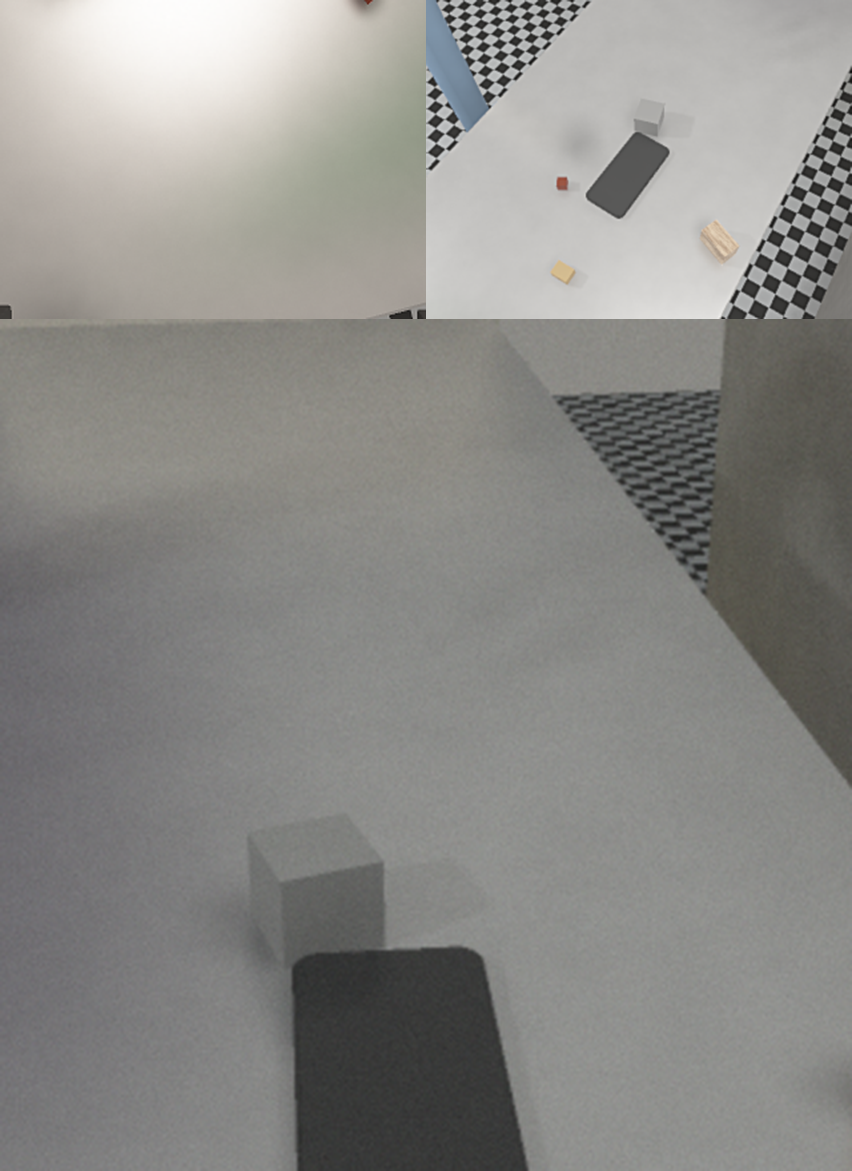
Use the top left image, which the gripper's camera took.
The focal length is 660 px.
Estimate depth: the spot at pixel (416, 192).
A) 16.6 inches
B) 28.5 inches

A) 16.6 inches

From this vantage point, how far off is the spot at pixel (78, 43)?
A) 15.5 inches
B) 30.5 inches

A) 15.5 inches

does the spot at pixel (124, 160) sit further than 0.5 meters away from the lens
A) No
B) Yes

A) No

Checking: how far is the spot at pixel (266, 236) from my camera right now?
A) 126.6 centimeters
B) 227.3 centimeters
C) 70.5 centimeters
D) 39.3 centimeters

D) 39.3 centimeters

